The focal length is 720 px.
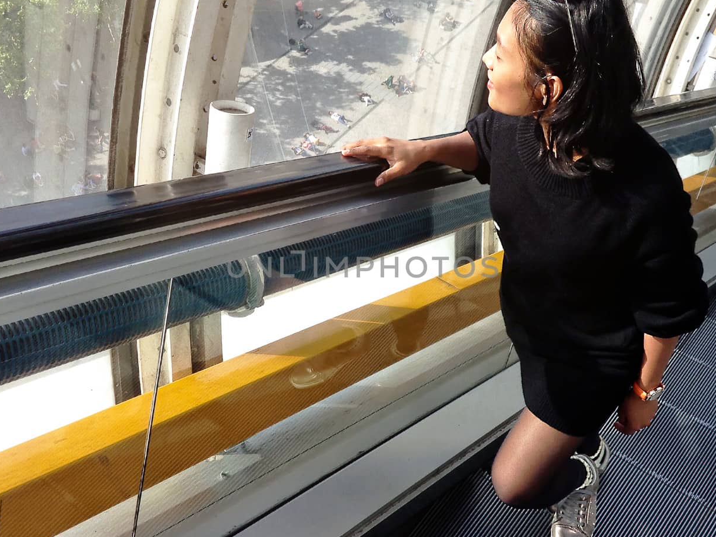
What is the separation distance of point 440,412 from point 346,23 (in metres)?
7.41

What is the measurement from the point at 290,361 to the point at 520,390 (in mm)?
1162

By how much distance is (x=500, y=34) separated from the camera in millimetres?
1546

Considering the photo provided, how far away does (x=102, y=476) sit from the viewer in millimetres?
1394

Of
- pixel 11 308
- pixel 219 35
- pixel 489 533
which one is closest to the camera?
pixel 11 308

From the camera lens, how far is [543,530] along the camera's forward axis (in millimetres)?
2134

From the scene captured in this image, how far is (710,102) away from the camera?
310 centimetres

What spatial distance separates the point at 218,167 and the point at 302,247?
4168 millimetres

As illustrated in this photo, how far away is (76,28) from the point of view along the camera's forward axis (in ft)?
21.3

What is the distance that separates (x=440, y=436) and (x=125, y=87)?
14.8 feet

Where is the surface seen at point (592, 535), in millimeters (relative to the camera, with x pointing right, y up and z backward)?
(705, -801, -2151)

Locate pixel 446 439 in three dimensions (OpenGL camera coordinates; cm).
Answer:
(27, -53, -223)

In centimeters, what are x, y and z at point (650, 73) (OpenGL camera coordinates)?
(416, 278, -1015)

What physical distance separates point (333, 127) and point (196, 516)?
814 centimetres

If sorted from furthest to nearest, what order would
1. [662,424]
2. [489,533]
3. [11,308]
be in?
1. [662,424]
2. [489,533]
3. [11,308]

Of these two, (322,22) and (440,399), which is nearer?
(440,399)

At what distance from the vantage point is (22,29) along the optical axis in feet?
21.1

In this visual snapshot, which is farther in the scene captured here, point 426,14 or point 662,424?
point 426,14

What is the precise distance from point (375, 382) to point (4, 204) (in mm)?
7208

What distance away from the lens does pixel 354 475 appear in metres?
2.00

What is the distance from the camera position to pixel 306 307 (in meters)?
1.66

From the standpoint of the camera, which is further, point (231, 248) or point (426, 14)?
point (426, 14)

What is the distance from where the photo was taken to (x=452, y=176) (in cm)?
194
